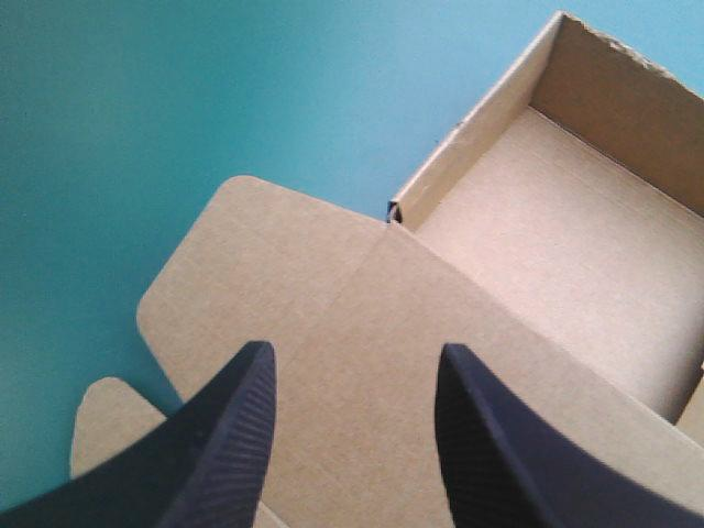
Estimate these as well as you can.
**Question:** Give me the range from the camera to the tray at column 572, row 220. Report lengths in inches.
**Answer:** about 17 inches

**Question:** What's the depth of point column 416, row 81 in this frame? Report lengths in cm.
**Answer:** about 46 centimeters

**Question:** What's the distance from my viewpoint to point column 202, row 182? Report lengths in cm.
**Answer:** about 42 centimeters

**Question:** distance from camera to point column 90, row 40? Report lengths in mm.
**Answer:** about 460 millimeters

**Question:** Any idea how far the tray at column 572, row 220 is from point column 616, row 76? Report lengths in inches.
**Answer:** about 4 inches

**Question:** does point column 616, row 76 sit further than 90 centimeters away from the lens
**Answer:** no

